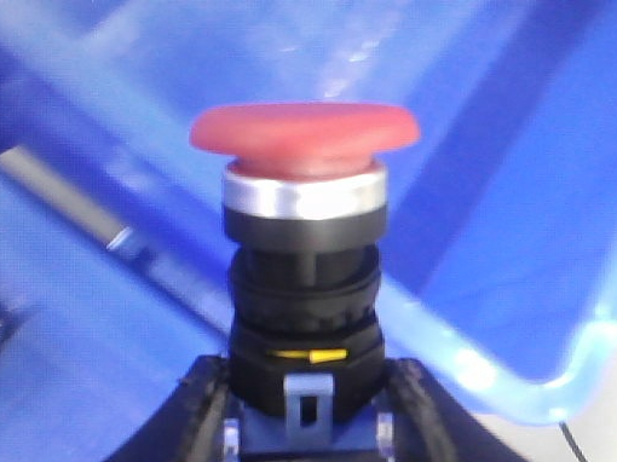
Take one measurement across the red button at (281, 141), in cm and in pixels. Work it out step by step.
True size ≈ 3.8 cm
Edge pixels: (190, 141), (415, 141)
Size in the image = 415 − 190 = 225 px
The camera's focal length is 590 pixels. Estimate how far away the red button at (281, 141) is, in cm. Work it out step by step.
Distance = focal length × true size / size in the image = 590 × 3.8 / 225 = 10.0 cm
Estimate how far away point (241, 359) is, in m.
0.107
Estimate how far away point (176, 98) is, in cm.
36.9
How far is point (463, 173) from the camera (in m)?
0.419
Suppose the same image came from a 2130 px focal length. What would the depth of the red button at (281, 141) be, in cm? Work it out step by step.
Distance = focal length × true size / size in the image = 2130 × 3.8 / 225 = 36.0 cm
